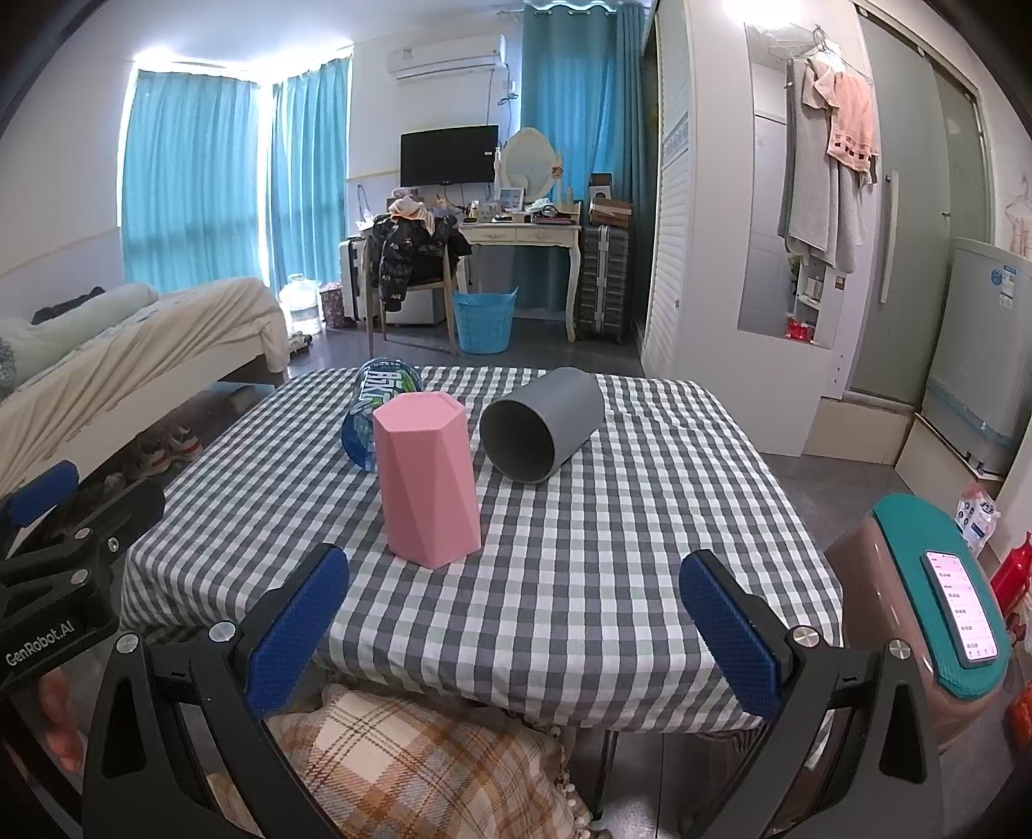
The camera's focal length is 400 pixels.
Query: Check whether the width of the grey round cup is under 1.2 inches. (Y/N)
Result: N
Query: What's the end-to-end length of the grey round cup? A rough figure will do.
Result: approx. 4 inches
Query: Straight-line distance, the plaid cushion at pixel x=395, y=747 to the grey round cup at pixel x=549, y=415? A rough figure will do.
Result: approx. 9 inches
